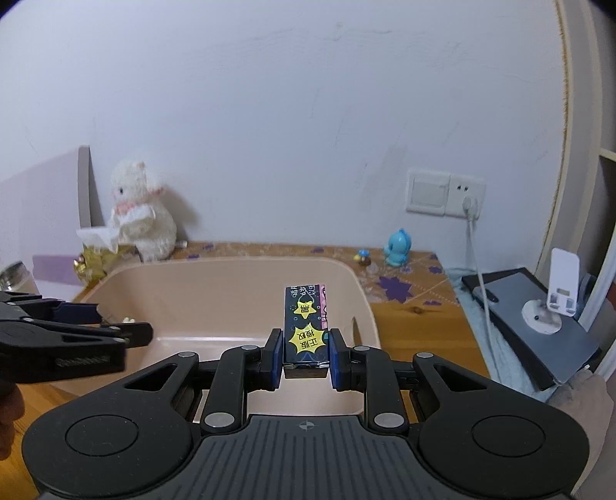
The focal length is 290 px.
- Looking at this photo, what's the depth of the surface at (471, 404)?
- Estimated at 2.2 in.
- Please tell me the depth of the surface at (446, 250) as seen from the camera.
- Looks like 23.4 in.
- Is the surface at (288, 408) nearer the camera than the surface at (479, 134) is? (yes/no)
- Yes.
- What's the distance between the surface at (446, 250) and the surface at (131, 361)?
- The distance is about 24.9 in.
